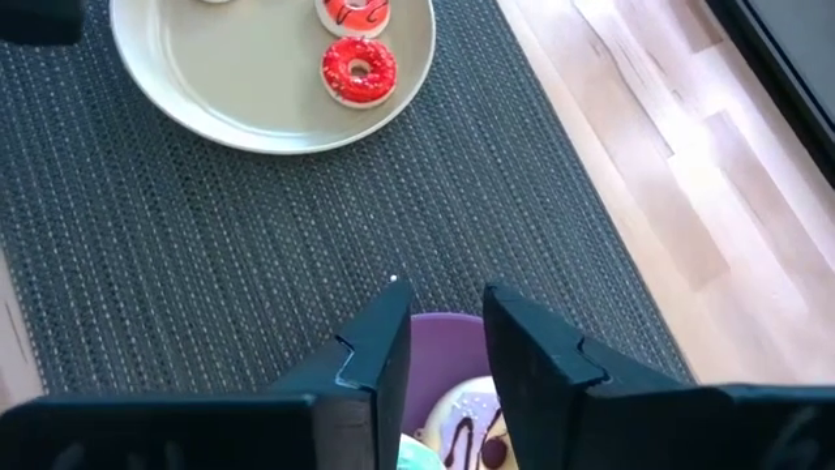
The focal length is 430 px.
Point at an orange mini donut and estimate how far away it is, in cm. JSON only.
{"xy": [349, 24], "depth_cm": 28.4}
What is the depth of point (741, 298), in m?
0.318
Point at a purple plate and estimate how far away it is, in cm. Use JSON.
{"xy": [448, 360], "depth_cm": 24.8}
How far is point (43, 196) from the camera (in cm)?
24.2
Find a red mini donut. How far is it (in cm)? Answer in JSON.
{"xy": [358, 60], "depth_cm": 28.1}
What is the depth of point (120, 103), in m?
0.262
